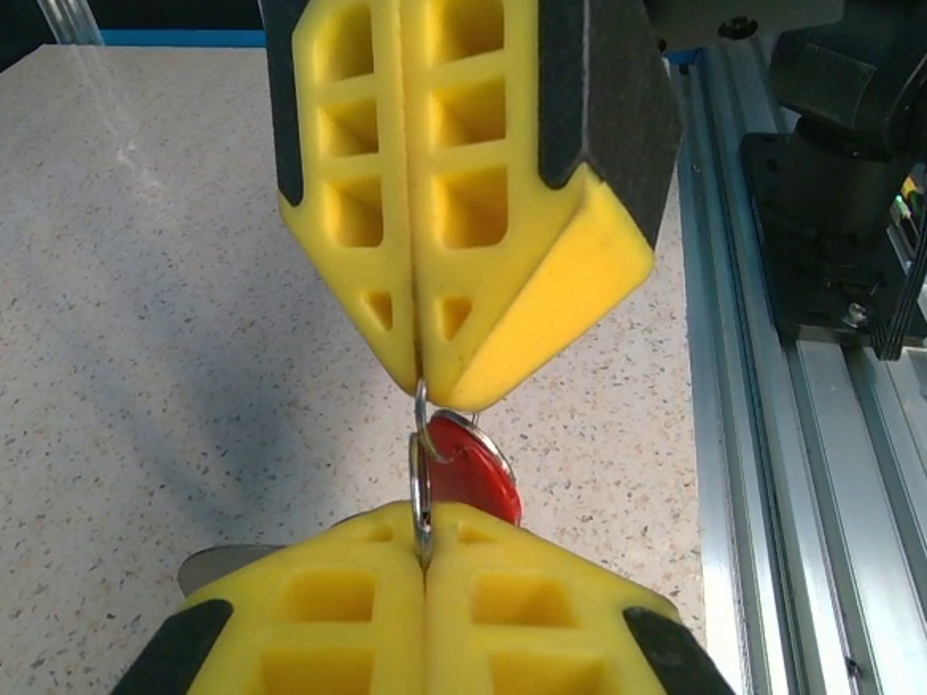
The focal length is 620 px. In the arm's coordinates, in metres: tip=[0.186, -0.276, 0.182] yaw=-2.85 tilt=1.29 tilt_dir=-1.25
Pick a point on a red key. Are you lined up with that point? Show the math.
Red key: pixel (476, 476)
Spot straight below the gripper: (426, 539)
Error right in the image ~ 0.008 m
Error up in the image ~ 0.008 m
Image right, in the arm's axes = (cos(yaw), sin(yaw)) = (cos(-2.85), sin(-2.85)) = (-0.958, -0.287)
Image up, in the arm's axes = (-sin(yaw), cos(yaw)) = (0.287, -0.958)
Move = error right * image right + error up * image up = 0.008 * (-0.958, -0.287) + 0.008 * (0.287, -0.958) = (-0.005, -0.010) m
Goal = tip + move = (0.186, -0.276) + (-0.005, -0.010) = (0.181, -0.286) m
Length of the move = sqrt((-0.005)**2 + (-0.010)**2) = 0.011 m
Lined up (within 0.02 m)? 0.011 < 0.02, so yes
